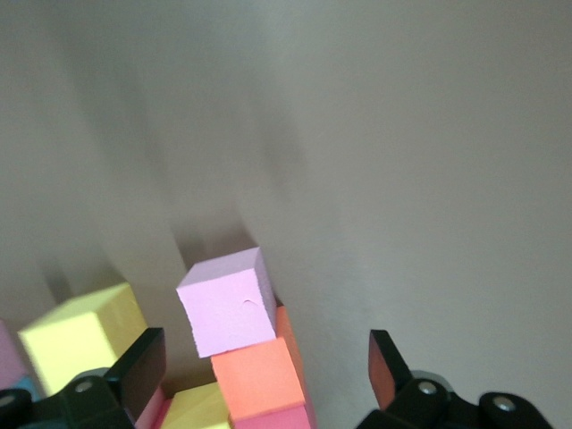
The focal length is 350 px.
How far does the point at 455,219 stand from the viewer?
310 millimetres

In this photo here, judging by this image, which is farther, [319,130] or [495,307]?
[495,307]

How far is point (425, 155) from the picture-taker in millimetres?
300

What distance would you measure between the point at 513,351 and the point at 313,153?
274mm

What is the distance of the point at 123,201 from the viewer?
0.303 metres

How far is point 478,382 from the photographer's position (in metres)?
0.340

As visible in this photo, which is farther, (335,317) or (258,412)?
(335,317)

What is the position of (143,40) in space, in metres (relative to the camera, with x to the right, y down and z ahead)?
(-0.118, -0.144, 0.278)

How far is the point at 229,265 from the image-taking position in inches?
10.73

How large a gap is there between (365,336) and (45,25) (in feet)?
1.255

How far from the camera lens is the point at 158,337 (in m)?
0.144

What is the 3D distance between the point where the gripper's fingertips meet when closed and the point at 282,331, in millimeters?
110

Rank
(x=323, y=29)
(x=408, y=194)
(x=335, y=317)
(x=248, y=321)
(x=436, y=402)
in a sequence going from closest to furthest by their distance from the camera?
(x=436, y=402) → (x=248, y=321) → (x=323, y=29) → (x=408, y=194) → (x=335, y=317)

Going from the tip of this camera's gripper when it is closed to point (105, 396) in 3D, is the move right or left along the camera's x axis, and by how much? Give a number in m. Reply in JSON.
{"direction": "left", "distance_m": 0.042}

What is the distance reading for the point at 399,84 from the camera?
0.947ft

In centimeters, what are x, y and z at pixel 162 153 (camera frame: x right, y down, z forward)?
(-10.8, -5.6, 29.6)

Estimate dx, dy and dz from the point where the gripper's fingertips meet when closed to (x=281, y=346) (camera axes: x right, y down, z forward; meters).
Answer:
(0.005, 0.033, 0.093)

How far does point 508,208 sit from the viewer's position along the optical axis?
1.013 ft

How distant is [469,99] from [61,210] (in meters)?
0.367

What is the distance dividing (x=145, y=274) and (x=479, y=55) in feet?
1.136

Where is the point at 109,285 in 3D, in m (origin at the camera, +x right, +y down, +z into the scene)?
(-0.165, 0.062, 0.317)

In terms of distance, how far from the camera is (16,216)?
0.996 ft

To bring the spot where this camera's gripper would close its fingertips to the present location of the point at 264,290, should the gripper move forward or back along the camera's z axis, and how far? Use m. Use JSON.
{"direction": "forward", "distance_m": 0.114}

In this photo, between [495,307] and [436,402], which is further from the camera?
[495,307]

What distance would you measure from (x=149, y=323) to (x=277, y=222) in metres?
0.156

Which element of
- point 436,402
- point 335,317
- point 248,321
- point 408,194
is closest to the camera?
point 436,402

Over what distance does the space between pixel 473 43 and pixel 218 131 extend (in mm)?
224
